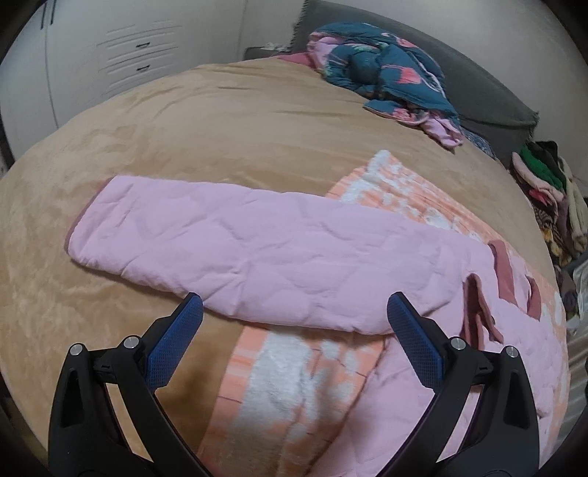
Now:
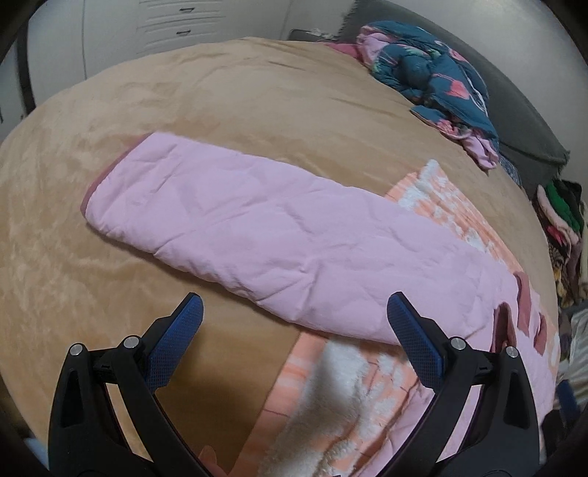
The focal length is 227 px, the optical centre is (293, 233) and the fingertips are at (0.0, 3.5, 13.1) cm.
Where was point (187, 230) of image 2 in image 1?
[142, 252]
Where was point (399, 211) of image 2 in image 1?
[336, 205]
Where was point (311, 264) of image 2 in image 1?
[243, 265]
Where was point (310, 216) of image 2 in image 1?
[241, 225]
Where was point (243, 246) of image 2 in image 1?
[183, 258]
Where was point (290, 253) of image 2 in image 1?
[224, 258]
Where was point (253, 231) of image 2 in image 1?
[192, 245]
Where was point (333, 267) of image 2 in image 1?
[260, 265]
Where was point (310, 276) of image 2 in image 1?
[242, 276]
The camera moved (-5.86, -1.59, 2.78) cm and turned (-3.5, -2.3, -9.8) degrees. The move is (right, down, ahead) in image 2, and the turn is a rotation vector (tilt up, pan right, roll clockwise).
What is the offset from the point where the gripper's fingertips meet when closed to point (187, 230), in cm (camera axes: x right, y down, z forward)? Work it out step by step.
Same point in image 1: (142, 252)
Lens distortion: too large to triangulate
Estimated depth ~ 17.1 cm
Right of the camera ~ -8.6 cm
Down from the camera ~ -0.3 cm
From the fingertips = (right, down, depth) - fingertips = (-8.6, -0.3, 17.1) - (0.0, 3.5, 13.1) = (-8.6, -3.8, 4.0) cm
Would closing now pinch that exact spot? no
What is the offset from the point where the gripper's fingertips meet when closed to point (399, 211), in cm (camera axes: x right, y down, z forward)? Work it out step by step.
Same point in image 1: (336, 205)
Lens distortion: too large to triangulate
Estimated depth ~ 25.7 cm
Right of the camera ~ 13.1 cm
Down from the camera ~ -2.8 cm
From the fingertips = (right, down, depth) - fingertips = (13.1, -2.8, 25.7) - (0.0, 3.5, 13.1) = (13.1, -6.3, 12.6) cm
Would closing now pinch that exact spot? no
